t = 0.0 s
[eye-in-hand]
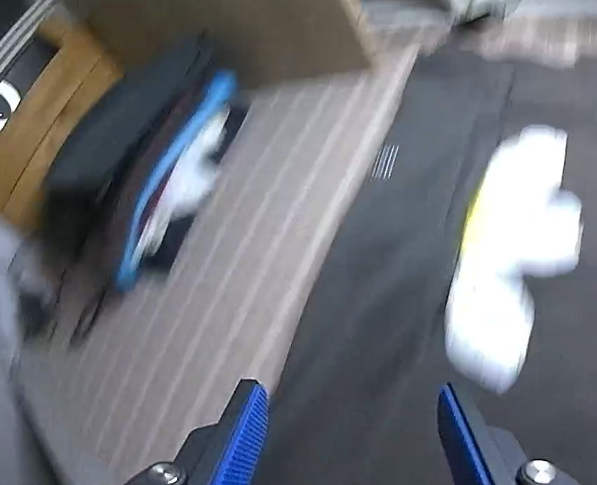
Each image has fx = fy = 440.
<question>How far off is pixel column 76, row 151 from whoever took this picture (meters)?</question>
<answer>roughly 0.56 m</answer>
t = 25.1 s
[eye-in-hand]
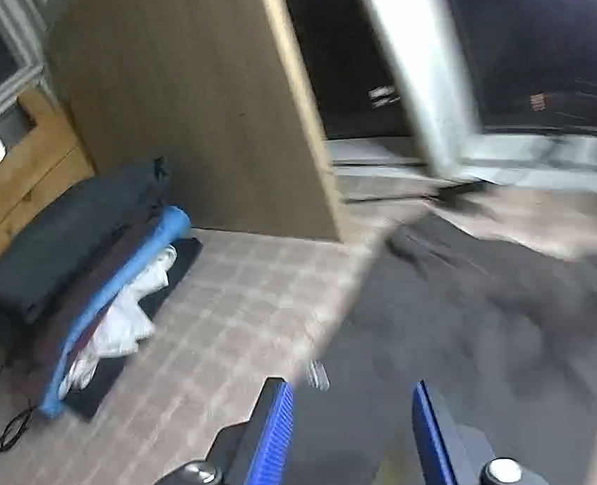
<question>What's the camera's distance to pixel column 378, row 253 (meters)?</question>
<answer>roughly 0.40 m</answer>
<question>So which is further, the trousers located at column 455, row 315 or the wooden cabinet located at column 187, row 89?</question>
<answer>the wooden cabinet</answer>
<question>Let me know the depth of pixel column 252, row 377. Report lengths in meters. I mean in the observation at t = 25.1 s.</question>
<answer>roughly 0.37 m</answer>
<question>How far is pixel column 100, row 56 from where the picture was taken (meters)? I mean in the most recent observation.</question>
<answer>roughly 0.54 m</answer>
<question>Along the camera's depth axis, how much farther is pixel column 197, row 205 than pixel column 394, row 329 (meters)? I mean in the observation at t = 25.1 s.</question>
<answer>roughly 0.27 m</answer>
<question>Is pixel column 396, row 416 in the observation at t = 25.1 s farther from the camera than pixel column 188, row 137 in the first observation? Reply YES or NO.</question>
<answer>NO</answer>
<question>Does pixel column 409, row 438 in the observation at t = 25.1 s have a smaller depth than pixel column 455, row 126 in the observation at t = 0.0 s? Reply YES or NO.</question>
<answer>YES</answer>
